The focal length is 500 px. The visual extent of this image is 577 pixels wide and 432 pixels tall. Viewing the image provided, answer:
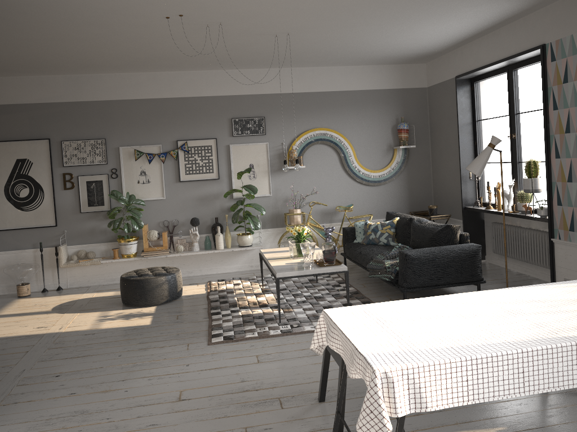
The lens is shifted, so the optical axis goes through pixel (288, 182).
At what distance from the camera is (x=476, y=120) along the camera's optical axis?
691cm

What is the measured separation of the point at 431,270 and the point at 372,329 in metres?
2.98

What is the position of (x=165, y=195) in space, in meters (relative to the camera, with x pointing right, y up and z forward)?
(-1.78, -0.20, 7.25)

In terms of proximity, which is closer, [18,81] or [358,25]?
[358,25]

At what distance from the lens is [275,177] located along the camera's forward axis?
24.7 feet

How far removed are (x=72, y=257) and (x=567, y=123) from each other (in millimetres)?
6303

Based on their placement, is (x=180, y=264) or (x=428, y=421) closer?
(x=428, y=421)

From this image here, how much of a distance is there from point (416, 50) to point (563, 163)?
266cm

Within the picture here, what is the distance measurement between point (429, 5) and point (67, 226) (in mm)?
5529

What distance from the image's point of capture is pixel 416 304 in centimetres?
261

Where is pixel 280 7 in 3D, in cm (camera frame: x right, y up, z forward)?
(-7, 161, 457)

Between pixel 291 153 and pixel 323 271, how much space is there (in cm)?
284

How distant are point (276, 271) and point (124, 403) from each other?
1888 mm

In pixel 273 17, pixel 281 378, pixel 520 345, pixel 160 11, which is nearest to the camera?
pixel 520 345

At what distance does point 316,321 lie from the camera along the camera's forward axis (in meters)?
4.81

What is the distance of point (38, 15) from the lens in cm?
438

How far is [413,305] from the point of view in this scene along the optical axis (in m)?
2.59

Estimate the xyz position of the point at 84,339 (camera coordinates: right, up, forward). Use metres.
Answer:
(-1.96, -1.51, 4.78)

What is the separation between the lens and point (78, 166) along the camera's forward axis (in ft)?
23.1

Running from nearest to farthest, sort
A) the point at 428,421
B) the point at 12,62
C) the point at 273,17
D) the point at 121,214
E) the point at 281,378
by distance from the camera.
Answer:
1. the point at 428,421
2. the point at 281,378
3. the point at 273,17
4. the point at 12,62
5. the point at 121,214

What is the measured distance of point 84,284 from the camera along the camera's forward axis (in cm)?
708

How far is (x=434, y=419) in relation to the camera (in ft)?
9.61
